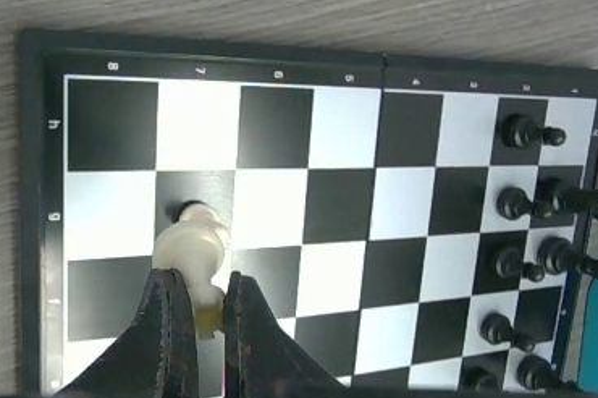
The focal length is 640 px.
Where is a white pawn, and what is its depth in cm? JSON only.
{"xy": [191, 246], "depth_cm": 14.9}
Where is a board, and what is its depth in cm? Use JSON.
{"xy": [356, 170], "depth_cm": 26.4}
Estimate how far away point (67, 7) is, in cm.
22.1
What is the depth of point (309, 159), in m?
0.254
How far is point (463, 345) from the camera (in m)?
0.310
